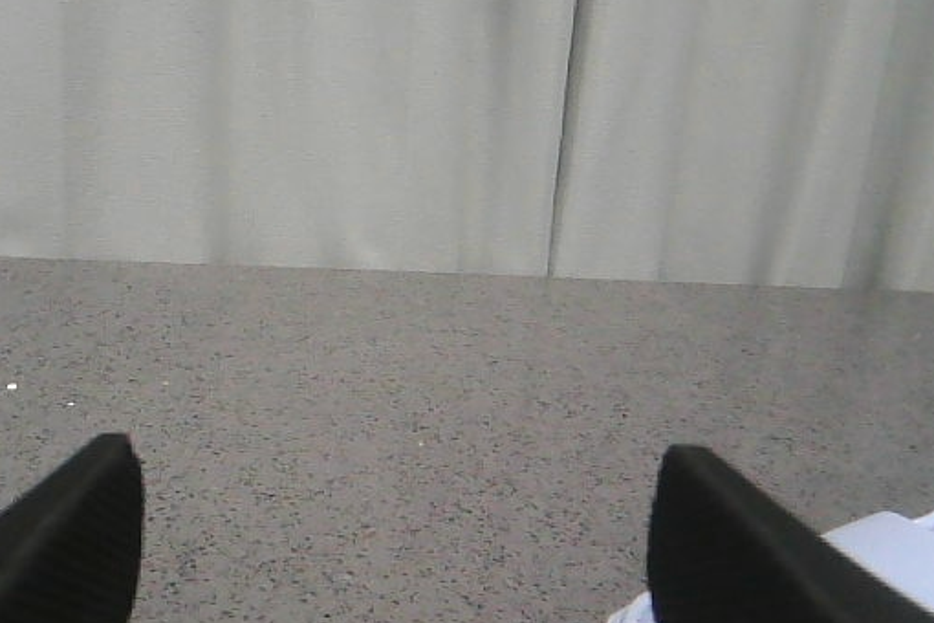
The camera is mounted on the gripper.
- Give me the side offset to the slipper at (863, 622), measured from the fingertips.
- right 1.5 in
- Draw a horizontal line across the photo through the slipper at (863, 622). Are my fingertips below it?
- no
